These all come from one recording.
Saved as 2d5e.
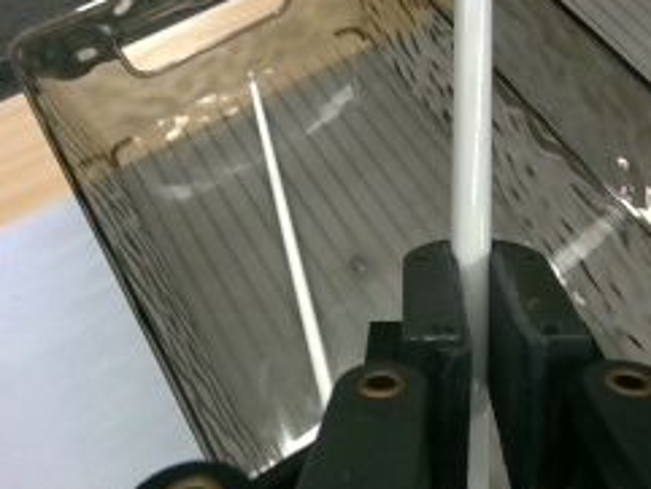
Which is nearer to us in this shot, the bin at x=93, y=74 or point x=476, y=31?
point x=476, y=31
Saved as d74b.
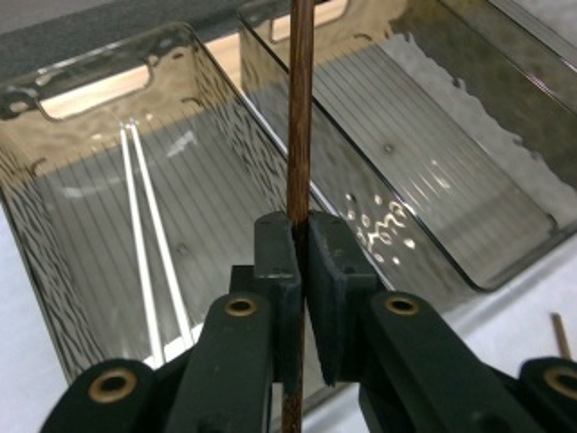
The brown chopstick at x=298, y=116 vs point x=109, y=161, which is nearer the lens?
brown chopstick at x=298, y=116
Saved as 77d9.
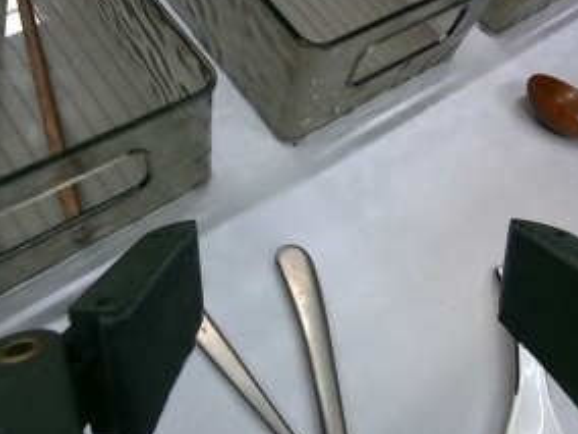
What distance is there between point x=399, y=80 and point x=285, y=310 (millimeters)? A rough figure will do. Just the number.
160
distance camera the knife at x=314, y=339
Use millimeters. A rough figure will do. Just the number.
207
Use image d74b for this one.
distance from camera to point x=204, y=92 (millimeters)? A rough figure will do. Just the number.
322
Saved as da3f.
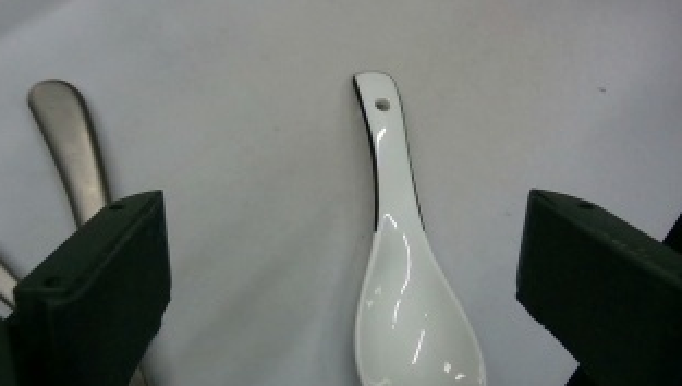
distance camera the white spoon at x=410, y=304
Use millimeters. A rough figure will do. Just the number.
168
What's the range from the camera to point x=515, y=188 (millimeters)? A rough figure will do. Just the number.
199
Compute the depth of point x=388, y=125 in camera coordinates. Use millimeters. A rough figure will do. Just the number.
182
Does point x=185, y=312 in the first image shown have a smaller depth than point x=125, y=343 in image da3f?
no
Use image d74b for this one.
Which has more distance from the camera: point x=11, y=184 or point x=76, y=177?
point x=76, y=177
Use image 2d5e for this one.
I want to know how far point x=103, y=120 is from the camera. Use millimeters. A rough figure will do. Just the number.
307
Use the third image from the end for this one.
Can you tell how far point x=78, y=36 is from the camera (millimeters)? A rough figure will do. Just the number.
1282
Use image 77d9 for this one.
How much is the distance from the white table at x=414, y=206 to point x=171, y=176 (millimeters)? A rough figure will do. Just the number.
133
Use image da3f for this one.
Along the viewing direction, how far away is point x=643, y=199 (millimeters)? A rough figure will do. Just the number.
211
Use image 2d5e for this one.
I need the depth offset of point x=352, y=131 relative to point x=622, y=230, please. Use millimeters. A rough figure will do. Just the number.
111
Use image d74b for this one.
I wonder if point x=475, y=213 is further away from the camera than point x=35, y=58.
no
